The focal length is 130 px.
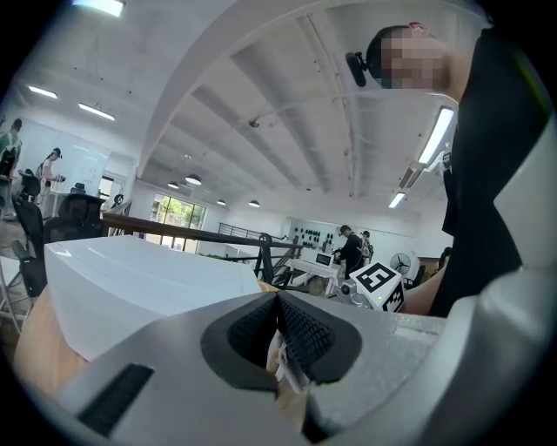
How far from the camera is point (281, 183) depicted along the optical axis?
18.121 feet

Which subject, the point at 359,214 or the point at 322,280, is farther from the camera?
the point at 359,214

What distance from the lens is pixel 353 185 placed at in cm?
401.0

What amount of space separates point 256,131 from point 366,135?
8.750 feet

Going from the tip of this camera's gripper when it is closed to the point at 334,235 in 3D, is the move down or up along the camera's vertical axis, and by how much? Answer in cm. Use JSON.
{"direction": "down", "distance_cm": 44.3}

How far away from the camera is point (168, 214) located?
559.4 cm

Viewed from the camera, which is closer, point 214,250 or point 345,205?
point 345,205

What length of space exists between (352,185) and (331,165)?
1156mm

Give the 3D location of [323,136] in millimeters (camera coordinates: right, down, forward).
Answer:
(1079, -2088, 2695)

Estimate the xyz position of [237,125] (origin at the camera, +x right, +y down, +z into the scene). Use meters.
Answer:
(-1.006, -2.448, 2.718)

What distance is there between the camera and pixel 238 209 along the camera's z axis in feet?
21.256

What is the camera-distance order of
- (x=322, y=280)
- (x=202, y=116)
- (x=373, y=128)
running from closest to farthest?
(x=373, y=128)
(x=202, y=116)
(x=322, y=280)

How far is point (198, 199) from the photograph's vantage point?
19.610 ft

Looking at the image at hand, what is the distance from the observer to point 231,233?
20.623 ft

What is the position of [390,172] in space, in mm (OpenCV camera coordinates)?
(3246, -1478, 2970)

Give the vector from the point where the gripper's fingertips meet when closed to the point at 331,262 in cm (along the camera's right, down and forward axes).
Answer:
(89.9, 60.7, 199.1)

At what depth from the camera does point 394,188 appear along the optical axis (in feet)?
11.503

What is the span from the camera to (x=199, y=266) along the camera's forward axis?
308 mm

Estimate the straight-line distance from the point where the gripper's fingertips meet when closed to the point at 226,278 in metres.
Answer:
0.232

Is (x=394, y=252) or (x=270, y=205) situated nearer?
(x=394, y=252)

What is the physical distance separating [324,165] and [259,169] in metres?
2.341

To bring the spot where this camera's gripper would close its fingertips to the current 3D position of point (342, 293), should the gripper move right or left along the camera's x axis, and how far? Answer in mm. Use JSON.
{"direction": "right", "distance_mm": 109}

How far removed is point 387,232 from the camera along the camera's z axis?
410.8cm

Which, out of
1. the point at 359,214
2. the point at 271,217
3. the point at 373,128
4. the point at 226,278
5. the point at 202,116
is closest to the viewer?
the point at 226,278

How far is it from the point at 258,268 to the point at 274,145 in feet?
11.089

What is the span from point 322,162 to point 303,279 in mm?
3430

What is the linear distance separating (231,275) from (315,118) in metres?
3.162
